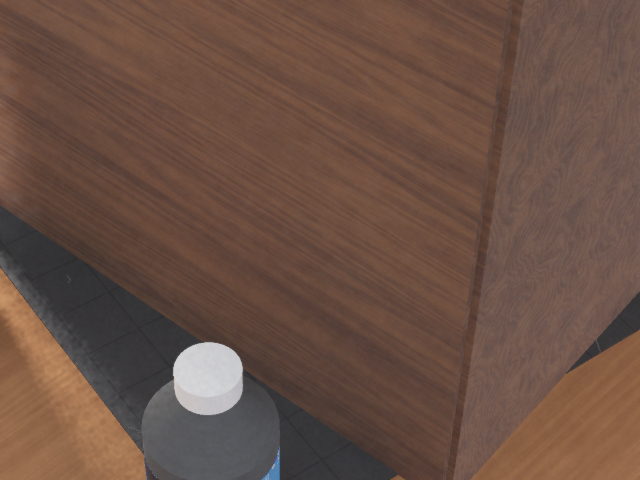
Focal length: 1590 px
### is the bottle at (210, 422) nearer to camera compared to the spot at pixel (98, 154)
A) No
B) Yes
B

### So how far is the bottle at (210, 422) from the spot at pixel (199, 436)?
0.8 centimetres

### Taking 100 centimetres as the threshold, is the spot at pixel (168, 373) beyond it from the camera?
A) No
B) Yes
A

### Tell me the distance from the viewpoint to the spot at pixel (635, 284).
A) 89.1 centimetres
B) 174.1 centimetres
A

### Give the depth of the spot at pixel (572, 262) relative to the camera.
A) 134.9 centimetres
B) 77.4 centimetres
B

